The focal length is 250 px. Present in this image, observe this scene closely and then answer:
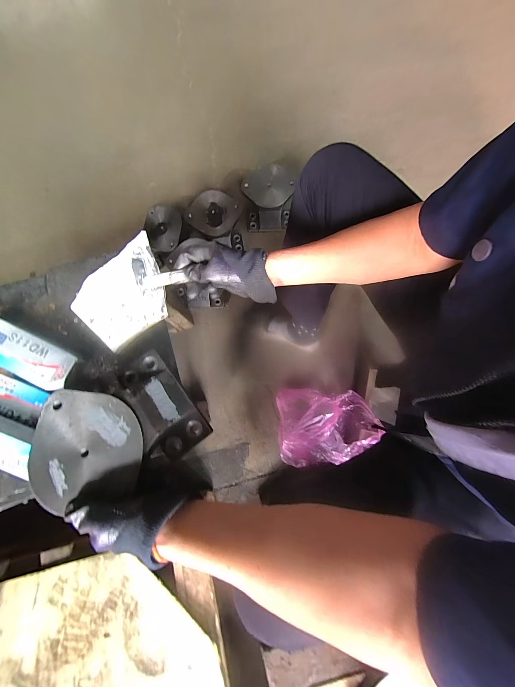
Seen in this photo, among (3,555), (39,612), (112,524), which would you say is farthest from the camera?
(3,555)

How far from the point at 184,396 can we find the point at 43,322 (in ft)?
0.954

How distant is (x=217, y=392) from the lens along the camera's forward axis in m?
0.691

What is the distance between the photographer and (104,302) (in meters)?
0.415

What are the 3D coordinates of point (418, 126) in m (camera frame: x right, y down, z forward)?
(0.650, -0.872, 1.012)

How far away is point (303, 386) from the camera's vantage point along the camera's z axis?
698 mm

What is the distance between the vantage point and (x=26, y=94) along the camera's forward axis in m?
1.193

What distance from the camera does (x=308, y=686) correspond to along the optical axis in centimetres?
42.5

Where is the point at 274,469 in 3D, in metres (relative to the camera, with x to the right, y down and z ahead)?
(0.043, 0.319, 0.638)

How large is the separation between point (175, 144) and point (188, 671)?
1.697m

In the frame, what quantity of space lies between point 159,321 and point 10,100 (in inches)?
61.55

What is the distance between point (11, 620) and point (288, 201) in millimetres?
1107

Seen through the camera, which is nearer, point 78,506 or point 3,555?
point 78,506

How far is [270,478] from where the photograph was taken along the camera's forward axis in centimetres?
62.3

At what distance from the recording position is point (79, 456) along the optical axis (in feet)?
0.963

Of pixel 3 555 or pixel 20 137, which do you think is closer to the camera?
pixel 3 555

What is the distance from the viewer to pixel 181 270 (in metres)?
0.378

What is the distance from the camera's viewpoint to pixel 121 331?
404 mm

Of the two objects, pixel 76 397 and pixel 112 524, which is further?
pixel 76 397

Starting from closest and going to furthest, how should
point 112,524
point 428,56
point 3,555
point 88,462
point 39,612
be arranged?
point 112,524 < point 88,462 < point 39,612 < point 3,555 < point 428,56

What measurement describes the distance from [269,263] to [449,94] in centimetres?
139.9

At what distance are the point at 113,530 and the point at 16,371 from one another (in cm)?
28.6

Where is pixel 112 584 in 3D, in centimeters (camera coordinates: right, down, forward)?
(-25.6, 42.5, 44.4)
